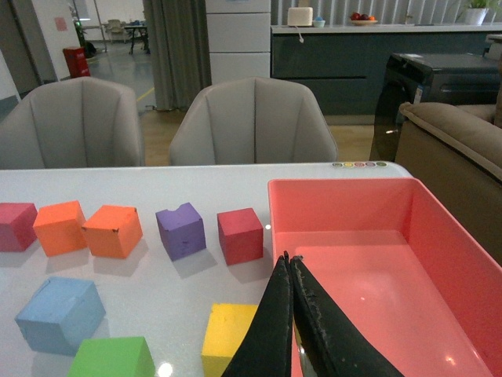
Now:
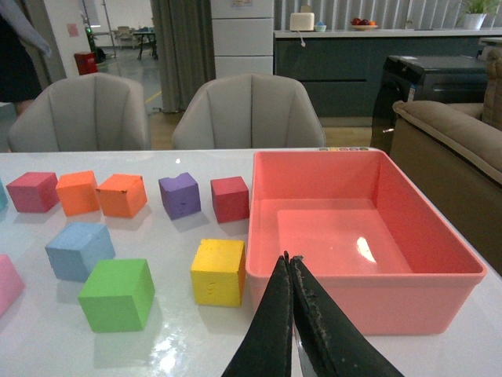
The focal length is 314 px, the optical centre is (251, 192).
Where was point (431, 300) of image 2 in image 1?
out of view
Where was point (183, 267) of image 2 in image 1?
[188, 327]
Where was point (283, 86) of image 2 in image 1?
[290, 92]
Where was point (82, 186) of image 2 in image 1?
[66, 222]
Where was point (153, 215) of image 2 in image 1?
[150, 254]
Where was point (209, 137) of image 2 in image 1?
[209, 149]
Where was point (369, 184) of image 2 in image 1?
[399, 215]
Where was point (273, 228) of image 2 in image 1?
hidden
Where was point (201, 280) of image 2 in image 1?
[215, 365]
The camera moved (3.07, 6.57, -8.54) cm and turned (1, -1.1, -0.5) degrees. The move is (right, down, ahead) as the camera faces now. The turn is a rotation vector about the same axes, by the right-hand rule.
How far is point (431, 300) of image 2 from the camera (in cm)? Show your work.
Same point in image 1: out of view, so can't triangulate
Depth ≈ 32.6 cm
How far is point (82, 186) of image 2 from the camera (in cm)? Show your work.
Same point in image 1: (66, 222)
Lens distortion: small
Corrected for the turn = (66, 222) rotated by (-1, 1.1, 0.5) degrees = (73, 226)
Shift in y = 226 - 186 = 40 px
Pixels from centre = 226 - 192 = 34 px
Depth = (focal length · move down - pixels from centre · move ahead) / shift = (314 · 6.57 - 34 · (-8.54)) / 40 = (2062.98 - (-290.36)) / 40 = 2353.34 / 40 = 58.8 cm
